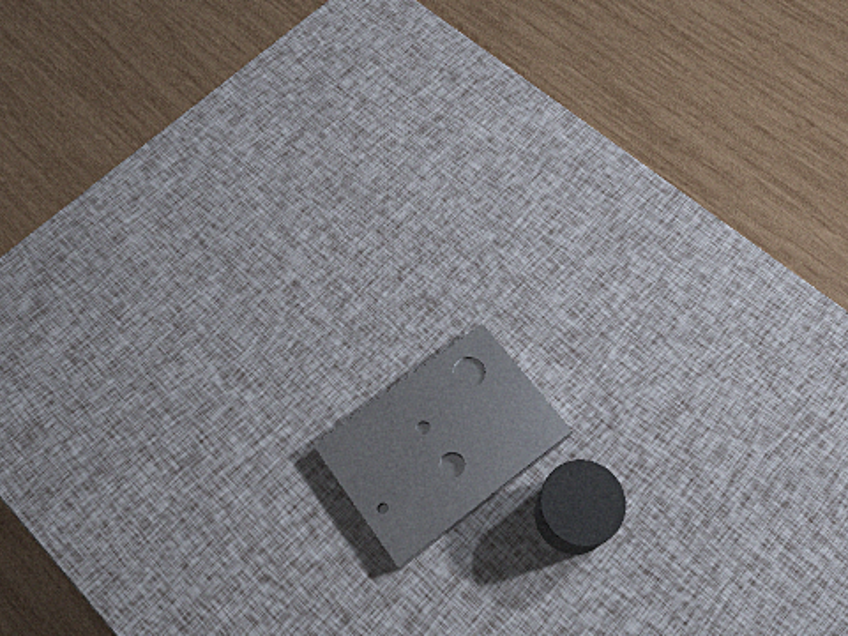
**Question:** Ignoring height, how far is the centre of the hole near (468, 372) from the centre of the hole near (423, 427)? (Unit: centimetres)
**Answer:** approx. 5.4 centimetres

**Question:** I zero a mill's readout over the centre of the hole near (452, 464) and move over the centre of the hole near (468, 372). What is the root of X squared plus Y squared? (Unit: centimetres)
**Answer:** approx. 7.1 centimetres

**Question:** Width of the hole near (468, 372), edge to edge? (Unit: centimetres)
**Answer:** approx. 2.5 centimetres

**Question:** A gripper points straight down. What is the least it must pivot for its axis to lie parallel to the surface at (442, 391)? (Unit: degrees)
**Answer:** approx. 90°

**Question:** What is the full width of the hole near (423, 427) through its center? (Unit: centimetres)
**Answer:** approx. 1.0 centimetres

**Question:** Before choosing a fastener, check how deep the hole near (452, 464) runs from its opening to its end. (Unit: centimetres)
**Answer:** approx. 0.8 centimetres

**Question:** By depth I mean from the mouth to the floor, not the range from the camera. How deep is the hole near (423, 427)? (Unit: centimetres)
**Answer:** approx. 0.6 centimetres

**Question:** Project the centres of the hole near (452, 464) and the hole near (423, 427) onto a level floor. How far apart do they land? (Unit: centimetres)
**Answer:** approx. 3.5 centimetres

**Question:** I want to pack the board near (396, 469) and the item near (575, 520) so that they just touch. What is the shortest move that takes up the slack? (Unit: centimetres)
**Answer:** approx. 1.6 centimetres

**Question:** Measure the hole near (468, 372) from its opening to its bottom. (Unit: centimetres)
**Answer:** approx. 0.4 centimetres

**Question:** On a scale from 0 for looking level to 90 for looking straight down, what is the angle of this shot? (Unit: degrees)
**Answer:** approx. 67°

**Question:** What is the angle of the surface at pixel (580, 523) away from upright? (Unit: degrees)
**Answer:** approx. 90°

